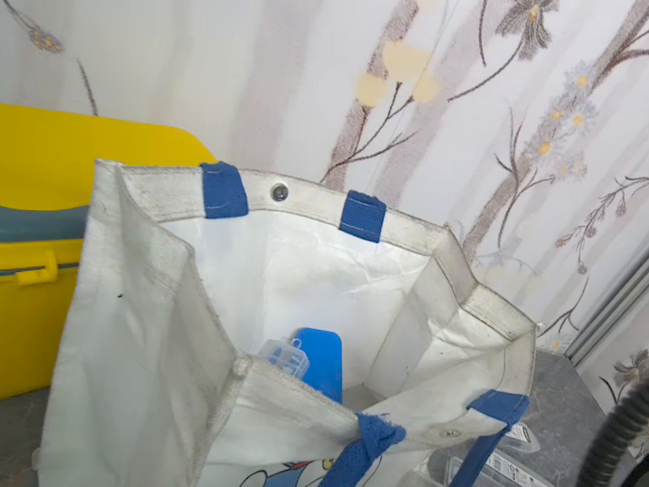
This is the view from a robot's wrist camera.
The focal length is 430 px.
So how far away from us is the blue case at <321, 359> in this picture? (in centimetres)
The camera is 40.9 cm from the blue case at <321, 359>.

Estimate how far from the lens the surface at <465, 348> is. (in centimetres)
Depth: 36.5 cm.

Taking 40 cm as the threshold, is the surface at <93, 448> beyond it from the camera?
no

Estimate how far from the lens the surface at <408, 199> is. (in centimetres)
It's about 61.4 cm away.

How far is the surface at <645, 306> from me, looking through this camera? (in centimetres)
Estimated at 71.8 cm.

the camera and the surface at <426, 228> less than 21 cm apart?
no

